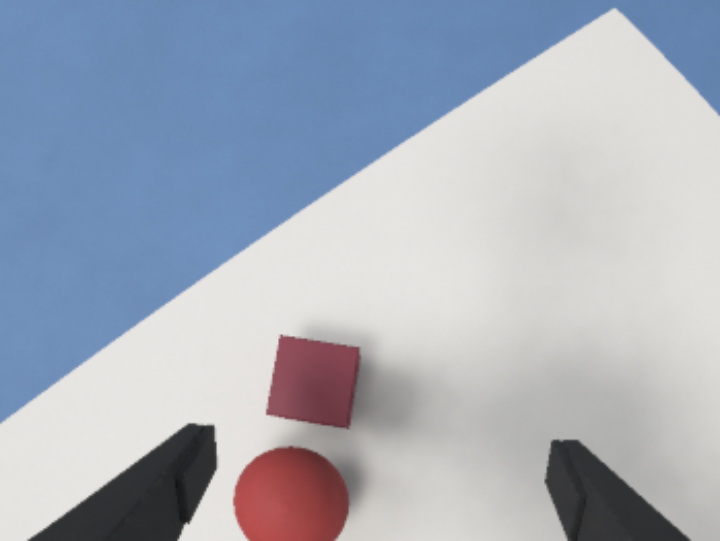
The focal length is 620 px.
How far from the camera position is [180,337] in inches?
10.14

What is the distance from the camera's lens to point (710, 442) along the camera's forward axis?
9.49 inches

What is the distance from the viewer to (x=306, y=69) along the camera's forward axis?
293 millimetres

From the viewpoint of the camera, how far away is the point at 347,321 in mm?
259

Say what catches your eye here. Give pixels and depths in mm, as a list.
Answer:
- block (314, 383): 223 mm
- ball (291, 502): 199 mm

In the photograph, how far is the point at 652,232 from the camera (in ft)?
0.879

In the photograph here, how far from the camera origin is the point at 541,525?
0.770 ft

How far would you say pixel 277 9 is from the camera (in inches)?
11.95

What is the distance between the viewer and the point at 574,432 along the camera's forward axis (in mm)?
245
